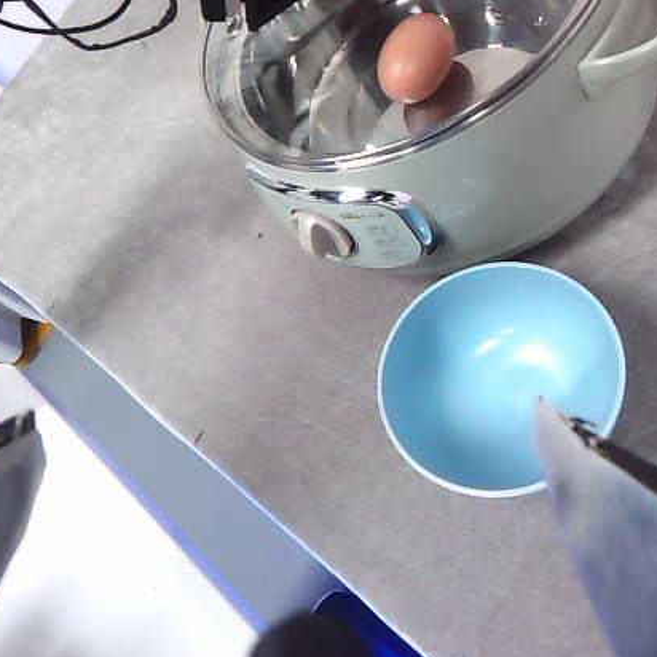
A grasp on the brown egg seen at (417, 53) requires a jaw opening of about 0.04 m.
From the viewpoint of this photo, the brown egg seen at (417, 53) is 0.43 m away.
